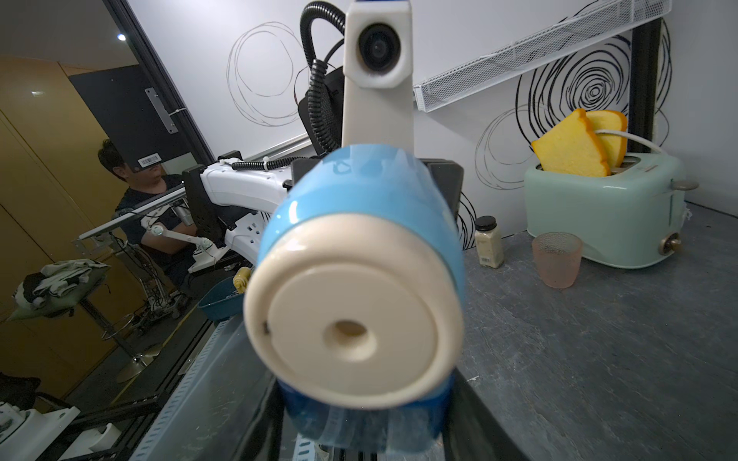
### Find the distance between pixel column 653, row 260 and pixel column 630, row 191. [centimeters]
~13.0 centimeters.

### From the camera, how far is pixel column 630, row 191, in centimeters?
~40.0 centimeters.

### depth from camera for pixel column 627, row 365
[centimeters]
~34.4 centimeters.

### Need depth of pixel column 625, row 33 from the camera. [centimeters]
~54.8 centimeters.

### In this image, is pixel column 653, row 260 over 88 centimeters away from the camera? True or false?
False.

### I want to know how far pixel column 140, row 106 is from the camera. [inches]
~27.3 inches.

